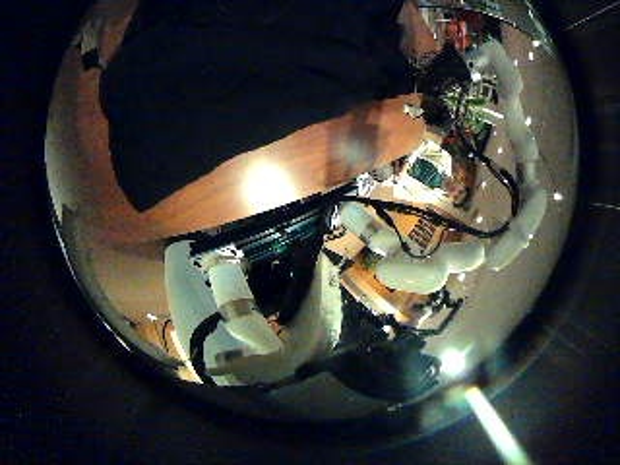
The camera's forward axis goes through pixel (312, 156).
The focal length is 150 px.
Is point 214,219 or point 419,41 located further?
point 419,41

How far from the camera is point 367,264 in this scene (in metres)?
3.618

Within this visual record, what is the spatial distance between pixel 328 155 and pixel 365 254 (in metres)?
4.854

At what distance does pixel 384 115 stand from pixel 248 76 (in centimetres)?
35.9

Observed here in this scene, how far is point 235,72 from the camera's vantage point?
0.440 ft

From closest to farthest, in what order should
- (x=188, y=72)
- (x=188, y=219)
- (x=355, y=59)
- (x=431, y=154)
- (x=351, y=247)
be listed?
(x=188, y=72) < (x=188, y=219) < (x=355, y=59) < (x=431, y=154) < (x=351, y=247)

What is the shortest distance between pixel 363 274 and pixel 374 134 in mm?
5014

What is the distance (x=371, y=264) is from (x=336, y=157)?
4857 millimetres

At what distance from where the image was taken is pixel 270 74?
15.6cm

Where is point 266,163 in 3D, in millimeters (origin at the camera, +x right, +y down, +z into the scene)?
(-71, 11, 223)

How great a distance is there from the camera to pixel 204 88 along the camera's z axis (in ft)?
0.402

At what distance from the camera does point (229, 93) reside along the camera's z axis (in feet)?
0.459

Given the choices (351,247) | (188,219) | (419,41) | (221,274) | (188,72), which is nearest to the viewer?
(188,72)

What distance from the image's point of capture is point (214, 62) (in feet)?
0.384

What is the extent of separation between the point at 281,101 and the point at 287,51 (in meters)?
0.065

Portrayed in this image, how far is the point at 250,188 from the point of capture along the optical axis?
223mm

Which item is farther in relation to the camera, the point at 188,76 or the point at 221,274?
the point at 221,274

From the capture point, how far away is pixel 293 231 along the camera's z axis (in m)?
0.421

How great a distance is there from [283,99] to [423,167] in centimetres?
130.1

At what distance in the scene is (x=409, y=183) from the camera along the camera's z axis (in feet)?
3.537

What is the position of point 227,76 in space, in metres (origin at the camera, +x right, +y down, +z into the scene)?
(-0.091, -0.087, 0.131)

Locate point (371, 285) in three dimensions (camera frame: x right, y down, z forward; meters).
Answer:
(1.770, 3.882, 3.274)

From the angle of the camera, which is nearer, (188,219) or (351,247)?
(188,219)
